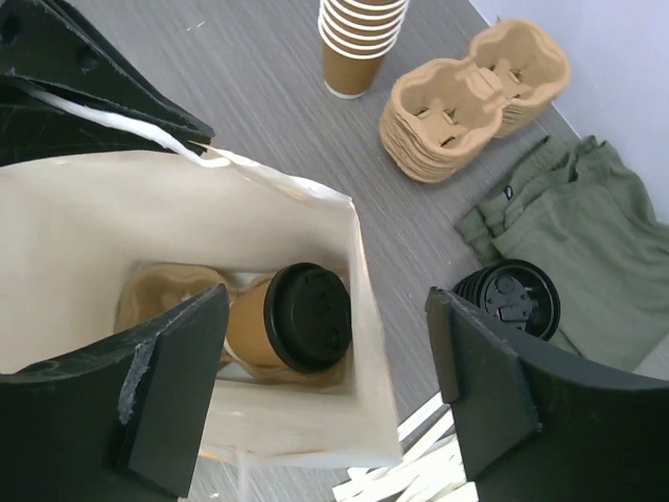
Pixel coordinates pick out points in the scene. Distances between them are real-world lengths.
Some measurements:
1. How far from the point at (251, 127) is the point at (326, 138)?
That's roughly 9.3 centimeters.
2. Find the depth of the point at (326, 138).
The depth is 50.7 centimeters.
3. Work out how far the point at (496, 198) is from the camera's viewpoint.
44.6 centimeters or so.
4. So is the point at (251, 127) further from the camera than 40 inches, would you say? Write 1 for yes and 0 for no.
0
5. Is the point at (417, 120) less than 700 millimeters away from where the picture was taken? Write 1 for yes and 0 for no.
1
